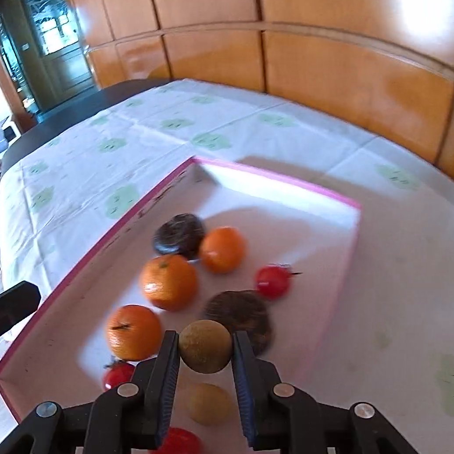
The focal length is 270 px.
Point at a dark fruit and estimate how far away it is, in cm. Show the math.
Location: (236, 309)
Edge pixels: (216, 294), (272, 336)
Size in pixels = sqrt((272 - 216)^2 + (336 - 294)^2) = 70 px
True size ≈ 4.4 cm
Depth = focal length * true size / size in pixels = 270 * 4.4 / 70 = 17.0 cm
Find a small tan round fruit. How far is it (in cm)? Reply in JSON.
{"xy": [204, 341], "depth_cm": 11.0}
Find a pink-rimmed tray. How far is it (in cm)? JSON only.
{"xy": [302, 224], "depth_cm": 23.4}
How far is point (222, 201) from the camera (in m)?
0.267
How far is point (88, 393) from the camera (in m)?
0.170
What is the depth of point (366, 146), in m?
0.309
